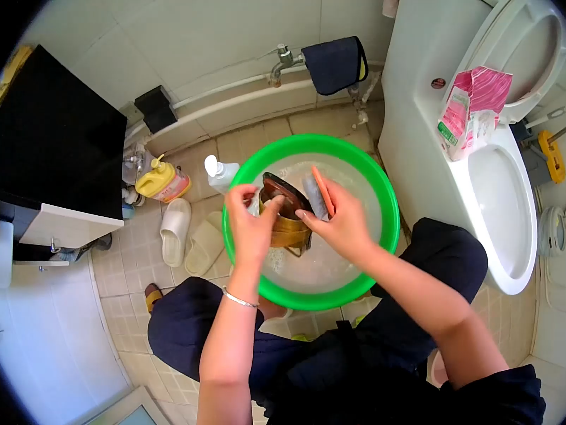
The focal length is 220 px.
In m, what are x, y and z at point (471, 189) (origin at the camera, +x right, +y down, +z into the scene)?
(0.396, -0.052, 0.329)

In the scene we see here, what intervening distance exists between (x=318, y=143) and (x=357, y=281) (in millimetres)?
299

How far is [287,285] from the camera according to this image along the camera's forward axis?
1.773ft

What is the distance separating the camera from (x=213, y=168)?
1.612 ft

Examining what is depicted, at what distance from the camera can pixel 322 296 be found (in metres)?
0.416

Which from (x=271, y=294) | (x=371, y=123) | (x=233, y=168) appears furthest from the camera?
(x=371, y=123)

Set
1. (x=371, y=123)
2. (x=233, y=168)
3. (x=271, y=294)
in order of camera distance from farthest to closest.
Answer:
(x=371, y=123) > (x=233, y=168) > (x=271, y=294)

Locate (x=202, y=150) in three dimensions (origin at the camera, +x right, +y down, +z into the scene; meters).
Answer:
(-0.337, -0.256, 0.836)

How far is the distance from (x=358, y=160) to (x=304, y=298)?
0.313 m

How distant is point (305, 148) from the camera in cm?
44.3

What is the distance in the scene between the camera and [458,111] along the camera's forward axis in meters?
0.271

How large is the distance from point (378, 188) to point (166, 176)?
62.3 cm

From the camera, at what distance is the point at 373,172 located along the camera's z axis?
0.440 m

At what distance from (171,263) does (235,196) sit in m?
0.597

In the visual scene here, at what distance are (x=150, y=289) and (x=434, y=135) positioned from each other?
1.059 meters

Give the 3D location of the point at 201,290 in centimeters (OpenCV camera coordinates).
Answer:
(-16.9, 15.7, 40.1)

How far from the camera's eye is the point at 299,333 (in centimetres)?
67.9

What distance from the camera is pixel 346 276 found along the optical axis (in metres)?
0.517

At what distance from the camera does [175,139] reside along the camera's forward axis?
77.6 cm

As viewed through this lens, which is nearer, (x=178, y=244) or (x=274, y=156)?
(x=274, y=156)

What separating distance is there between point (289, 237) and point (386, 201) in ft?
0.797

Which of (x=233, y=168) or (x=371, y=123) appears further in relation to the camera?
(x=371, y=123)
